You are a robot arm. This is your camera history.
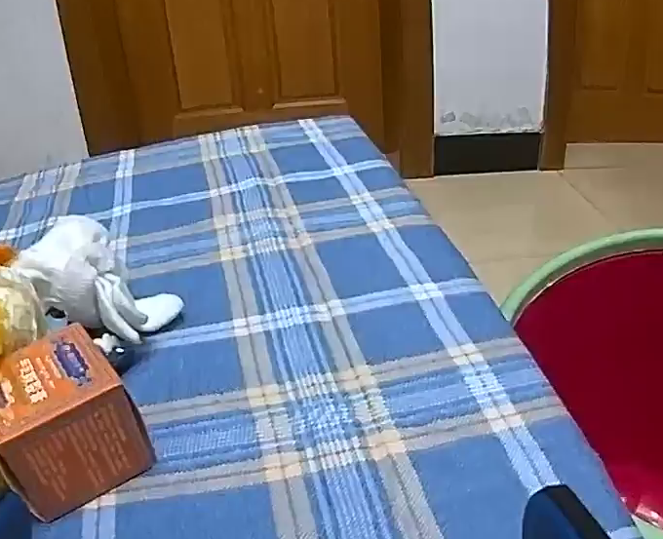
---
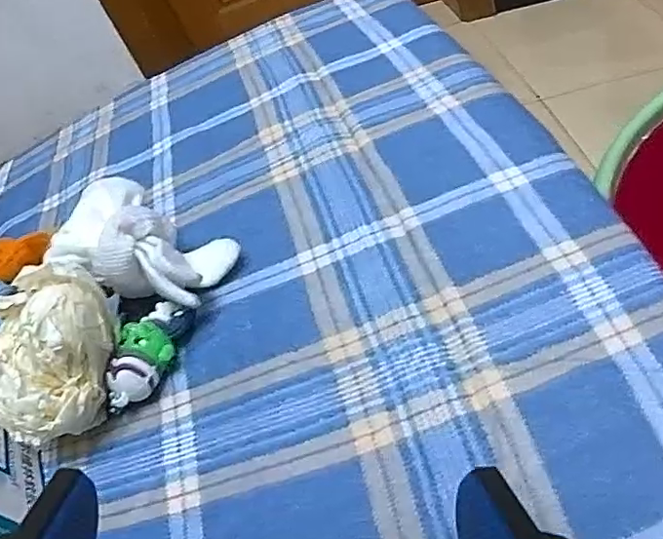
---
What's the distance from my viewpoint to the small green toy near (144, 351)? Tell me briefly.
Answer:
The distance from the camera to the small green toy near (144, 351) is 217 millimetres.
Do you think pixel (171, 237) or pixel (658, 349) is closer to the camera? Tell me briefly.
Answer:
Weighing pixel (171, 237) against pixel (658, 349) for camera distance, the nearer is pixel (658, 349).
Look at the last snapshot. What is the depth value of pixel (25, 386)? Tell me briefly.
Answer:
Pixel (25, 386) appears at a camera distance of 192 millimetres.
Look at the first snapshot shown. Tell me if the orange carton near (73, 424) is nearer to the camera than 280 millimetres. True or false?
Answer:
true
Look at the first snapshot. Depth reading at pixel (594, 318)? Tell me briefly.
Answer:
Pixel (594, 318) is at a depth of 380 millimetres.
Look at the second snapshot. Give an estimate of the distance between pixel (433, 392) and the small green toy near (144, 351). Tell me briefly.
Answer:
A string stretched from pixel (433, 392) to the small green toy near (144, 351) would measure 108 millimetres.
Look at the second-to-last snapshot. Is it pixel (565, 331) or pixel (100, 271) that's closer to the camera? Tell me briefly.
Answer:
In the depth comparison of pixel (565, 331) and pixel (100, 271), the closer one is pixel (100, 271).
